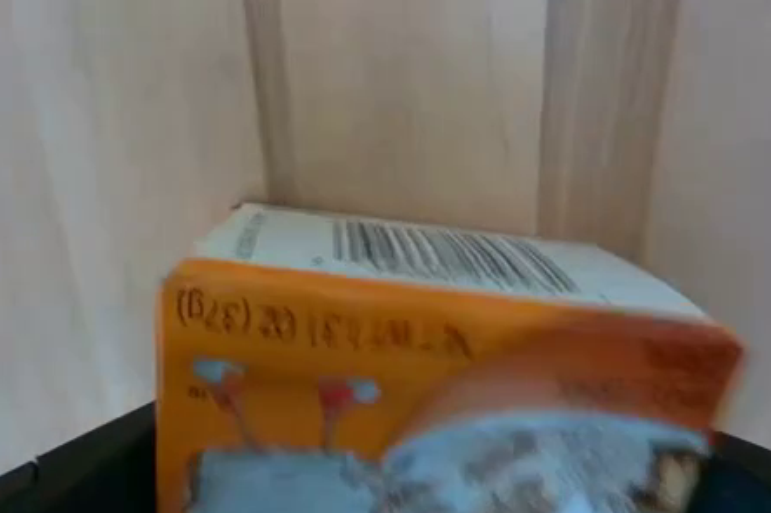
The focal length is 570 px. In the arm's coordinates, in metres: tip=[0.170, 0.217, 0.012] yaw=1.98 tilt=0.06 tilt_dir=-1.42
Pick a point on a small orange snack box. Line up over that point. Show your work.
Small orange snack box: pixel (441, 388)
Going straight down, the gripper lands at: (403, 416)
Gap right in the image ≈ 0.004 m
Gap up in the image ≈ 0.023 m
Image right, in the arm's axes = (cos(yaw), sin(yaw)) = (cos(1.98), sin(1.98)) = (-0.398, 0.917)
Image up, in the arm's axes = (-sin(yaw), cos(yaw)) = (-0.917, -0.398)
Move = gap right × image right + gap up × image up = 0.004 × (-0.398, 0.917) + 0.023 × (-0.917, -0.398) = (-0.023, -0.005) m
Goal = tip + move = (0.170, 0.217) + (-0.023, -0.005) = (0.147, 0.212) m
Distance to move = √((-0.023)² + (-0.005)²) = 0.024 m
Lined up to begin with (within 0.02 m)? 0.024 ≥ 0.02, so no
